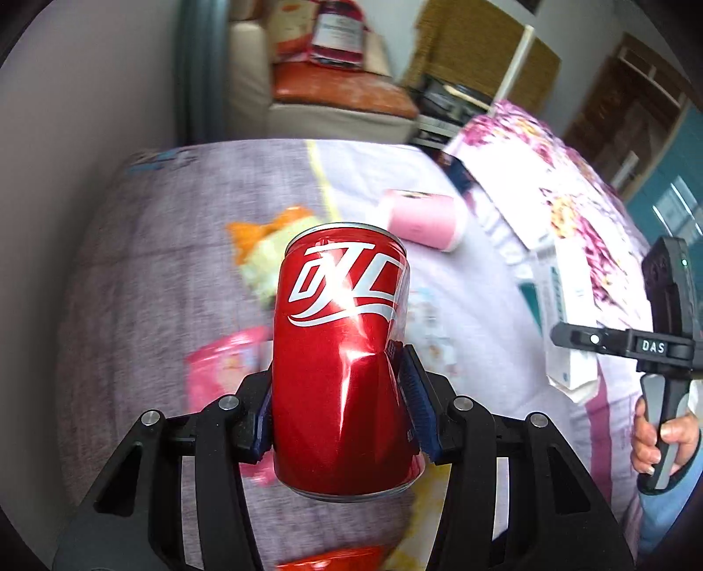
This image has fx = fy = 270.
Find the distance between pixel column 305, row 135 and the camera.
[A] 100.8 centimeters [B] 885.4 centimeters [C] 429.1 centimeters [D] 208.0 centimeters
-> A
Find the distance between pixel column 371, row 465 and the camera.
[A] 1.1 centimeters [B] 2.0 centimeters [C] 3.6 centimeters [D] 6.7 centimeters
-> D
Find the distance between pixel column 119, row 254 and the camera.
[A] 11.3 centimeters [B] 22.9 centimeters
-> B
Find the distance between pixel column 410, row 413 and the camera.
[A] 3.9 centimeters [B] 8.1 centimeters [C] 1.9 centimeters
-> B
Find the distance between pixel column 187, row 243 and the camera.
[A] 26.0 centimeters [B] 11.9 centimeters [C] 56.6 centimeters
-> A
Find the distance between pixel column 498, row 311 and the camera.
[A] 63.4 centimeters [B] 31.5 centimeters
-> B
